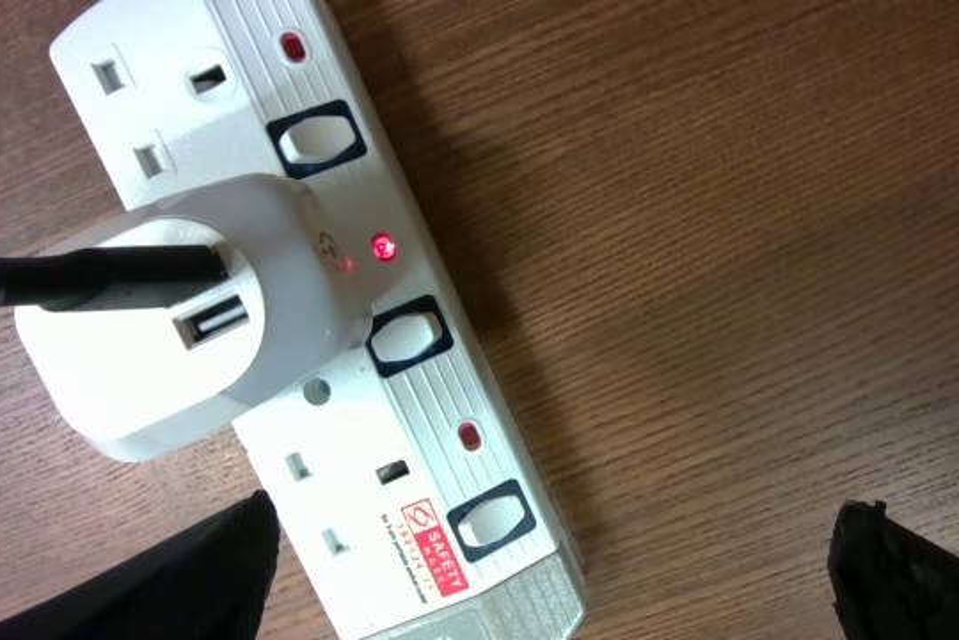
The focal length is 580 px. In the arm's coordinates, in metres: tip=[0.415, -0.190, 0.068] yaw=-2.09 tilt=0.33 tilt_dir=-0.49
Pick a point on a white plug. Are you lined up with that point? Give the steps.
White plug: pixel (153, 372)
Spot straight below the gripper: (559, 411)
Error right in the picture ≈ -0.080 m
Error up in the picture ≈ 0.022 m
Picture right, in the arm's axes = (cos(yaw), sin(yaw)) = (cos(-2.09), sin(-2.09)) = (-0.496, -0.868)
Picture up, in the arm's axes = (-sin(yaw), cos(yaw)) = (0.868, -0.496)
Move = error right × picture right + error up × picture up = -0.080 × (-0.496, -0.868) + 0.022 × (0.868, -0.496) = (0.059, 0.059) m
Target = tip + move = (0.415, -0.190) + (0.059, 0.059) = (0.474, -0.131) m
Distance to move = √(0.059² + 0.059²) = 0.083 m
Lined up (within 0.02 m)? 0.083 ≥ 0.02, so no
